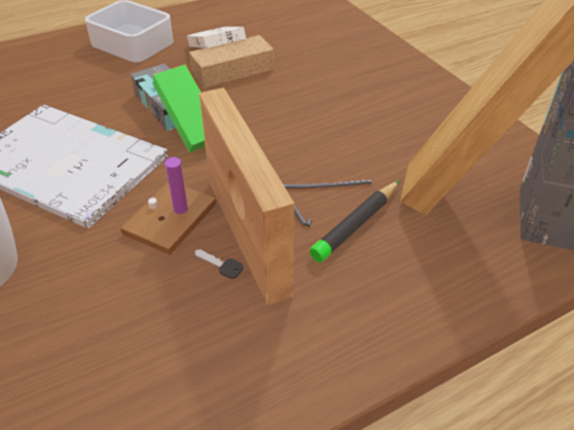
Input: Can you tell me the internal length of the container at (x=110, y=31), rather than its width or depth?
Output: 9.7 centimeters
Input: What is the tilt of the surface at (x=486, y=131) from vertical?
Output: 0 degrees
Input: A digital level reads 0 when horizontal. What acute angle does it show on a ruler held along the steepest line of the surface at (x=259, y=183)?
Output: 0 degrees
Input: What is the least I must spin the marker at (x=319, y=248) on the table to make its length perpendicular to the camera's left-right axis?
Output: 42 degrees
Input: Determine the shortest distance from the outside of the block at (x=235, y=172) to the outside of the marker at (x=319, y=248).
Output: 3.3 centimeters
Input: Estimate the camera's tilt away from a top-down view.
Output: 45 degrees
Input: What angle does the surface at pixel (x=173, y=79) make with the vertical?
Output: 60 degrees
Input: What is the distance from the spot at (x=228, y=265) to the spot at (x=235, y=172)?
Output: 10.2 centimeters
